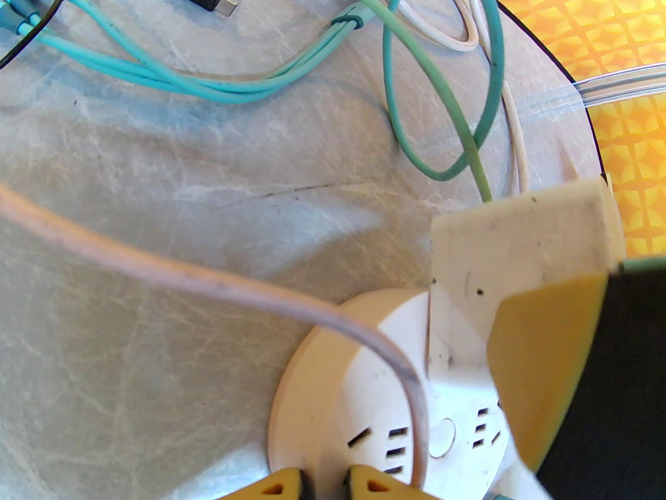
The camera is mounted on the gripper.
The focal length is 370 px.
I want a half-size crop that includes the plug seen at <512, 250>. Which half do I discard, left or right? Left.
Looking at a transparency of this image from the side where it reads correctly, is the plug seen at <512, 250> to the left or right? Right.
